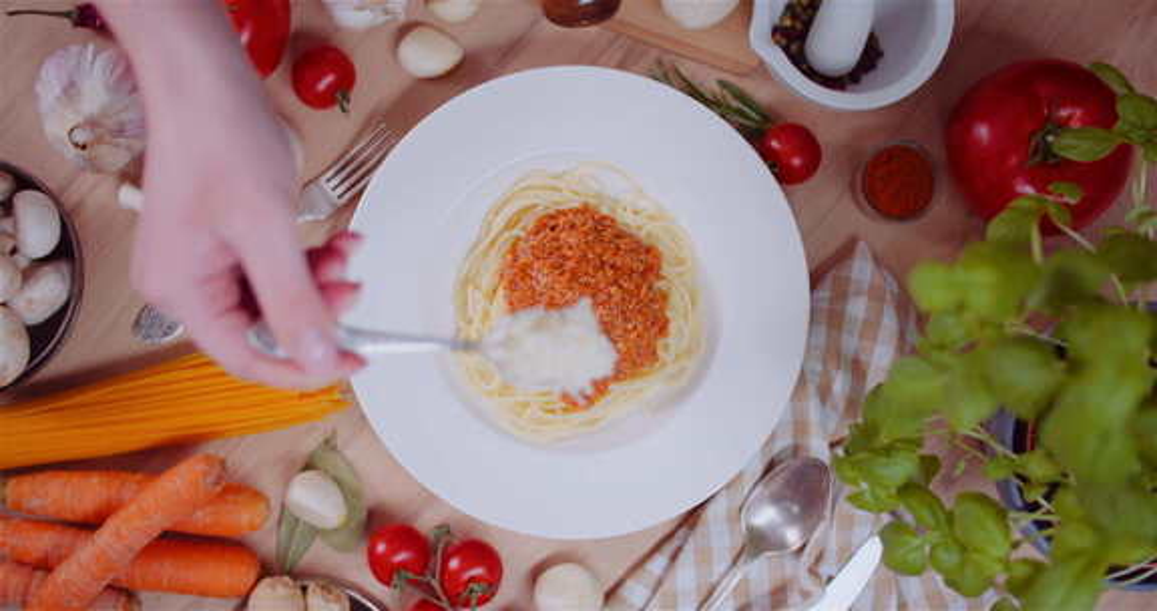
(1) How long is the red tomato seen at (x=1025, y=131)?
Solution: ~10.7 cm
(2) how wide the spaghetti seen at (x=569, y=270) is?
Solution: ~15.5 cm
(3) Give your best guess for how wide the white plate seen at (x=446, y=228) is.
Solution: ~27.7 cm
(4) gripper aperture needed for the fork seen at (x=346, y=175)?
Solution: ~2.4 cm
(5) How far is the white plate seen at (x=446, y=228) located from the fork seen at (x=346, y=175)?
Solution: ~6.9 cm
